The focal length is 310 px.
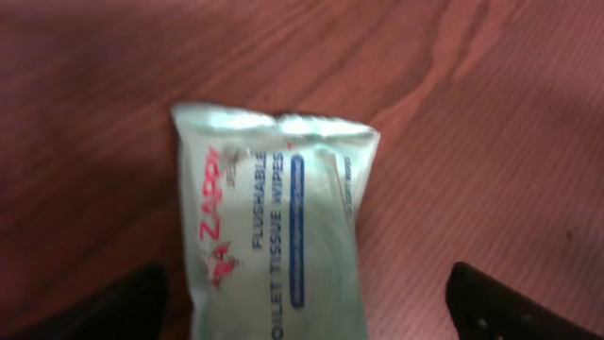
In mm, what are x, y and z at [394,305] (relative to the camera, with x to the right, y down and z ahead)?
(38, 57, 129)

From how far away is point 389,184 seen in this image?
14.4 centimetres

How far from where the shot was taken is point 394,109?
156 millimetres

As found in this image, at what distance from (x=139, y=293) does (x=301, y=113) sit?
9.5cm

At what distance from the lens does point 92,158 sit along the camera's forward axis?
11.7 centimetres

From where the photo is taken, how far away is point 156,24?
138 millimetres

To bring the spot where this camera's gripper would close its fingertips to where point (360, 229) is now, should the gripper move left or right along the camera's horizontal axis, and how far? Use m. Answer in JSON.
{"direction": "right", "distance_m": 0.025}

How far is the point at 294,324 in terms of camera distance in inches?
3.40

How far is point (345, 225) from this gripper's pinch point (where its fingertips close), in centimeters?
2.2

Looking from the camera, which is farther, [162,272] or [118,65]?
[118,65]

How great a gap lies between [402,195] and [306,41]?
90 mm

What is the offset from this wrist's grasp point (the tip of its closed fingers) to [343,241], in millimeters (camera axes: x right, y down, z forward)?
(14, -11, 4)

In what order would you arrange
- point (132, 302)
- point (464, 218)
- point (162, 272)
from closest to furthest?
point (132, 302), point (162, 272), point (464, 218)

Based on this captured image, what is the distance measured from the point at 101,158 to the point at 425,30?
0.582ft

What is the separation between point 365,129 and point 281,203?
6.4 cm

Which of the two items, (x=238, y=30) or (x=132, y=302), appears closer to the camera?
(x=132, y=302)

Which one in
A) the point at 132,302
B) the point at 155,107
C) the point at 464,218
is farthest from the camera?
the point at 464,218

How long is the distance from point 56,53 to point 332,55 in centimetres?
12.1

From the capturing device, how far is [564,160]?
175 millimetres

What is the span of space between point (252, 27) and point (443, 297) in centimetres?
15.4

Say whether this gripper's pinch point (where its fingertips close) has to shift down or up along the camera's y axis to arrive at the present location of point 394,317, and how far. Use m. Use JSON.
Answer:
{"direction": "down", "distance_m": 0.028}

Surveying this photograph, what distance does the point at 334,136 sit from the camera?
0.407ft

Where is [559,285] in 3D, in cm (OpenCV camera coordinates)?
(12.7, 5.8, 15.1)

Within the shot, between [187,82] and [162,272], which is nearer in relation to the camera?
[162,272]

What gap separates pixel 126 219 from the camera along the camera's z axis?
114 millimetres

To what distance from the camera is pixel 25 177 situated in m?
0.110

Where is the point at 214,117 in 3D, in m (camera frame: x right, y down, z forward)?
(-0.033, -0.019, 0.112)
